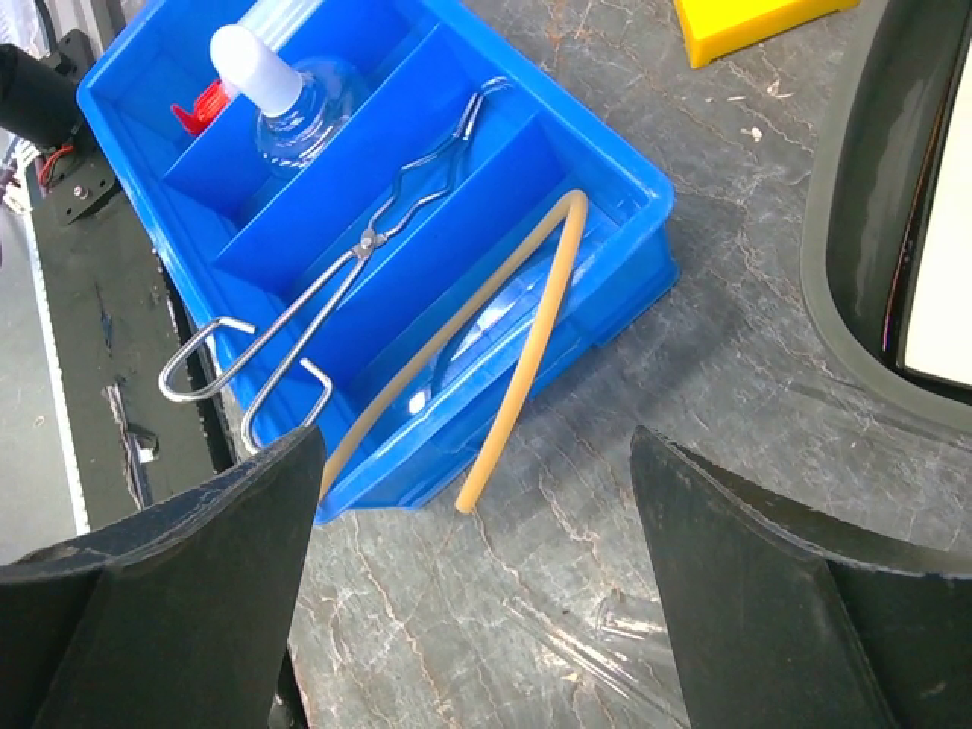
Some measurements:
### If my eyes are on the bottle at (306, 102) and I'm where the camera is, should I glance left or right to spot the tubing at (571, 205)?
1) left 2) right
2

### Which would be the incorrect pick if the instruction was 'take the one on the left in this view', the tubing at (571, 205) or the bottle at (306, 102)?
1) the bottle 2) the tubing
2

